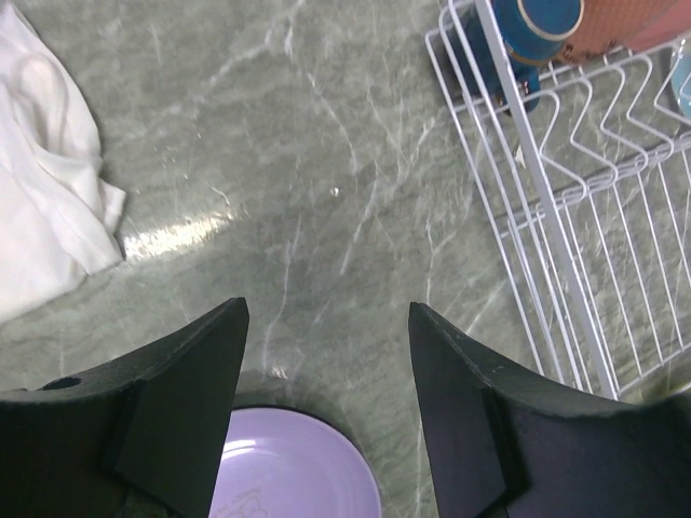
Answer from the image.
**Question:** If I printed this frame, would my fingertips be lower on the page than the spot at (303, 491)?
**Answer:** no

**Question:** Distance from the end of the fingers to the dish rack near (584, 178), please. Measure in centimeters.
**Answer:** 36.2 centimeters

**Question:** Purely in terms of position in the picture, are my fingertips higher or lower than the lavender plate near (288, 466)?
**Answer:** higher

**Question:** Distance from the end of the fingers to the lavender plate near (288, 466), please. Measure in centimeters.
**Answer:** 22.8 centimeters

